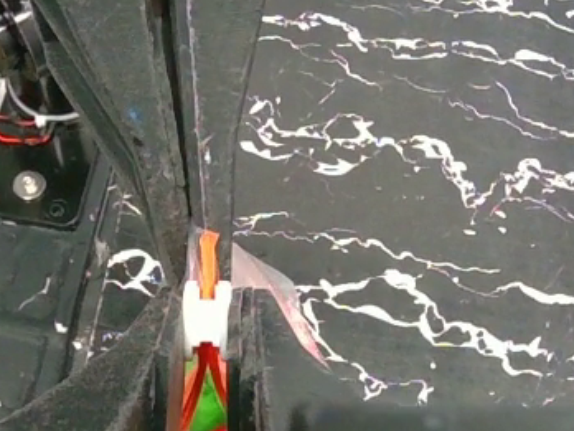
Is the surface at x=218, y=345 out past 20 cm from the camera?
No.

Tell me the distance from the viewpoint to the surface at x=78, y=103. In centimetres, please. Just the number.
17.6

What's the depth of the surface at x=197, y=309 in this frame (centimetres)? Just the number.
13.6

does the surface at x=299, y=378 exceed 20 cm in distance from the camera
No.

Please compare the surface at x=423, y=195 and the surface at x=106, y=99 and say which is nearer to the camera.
surface at x=106, y=99

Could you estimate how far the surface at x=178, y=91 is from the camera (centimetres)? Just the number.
13.9

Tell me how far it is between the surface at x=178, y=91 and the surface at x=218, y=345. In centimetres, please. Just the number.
5.0

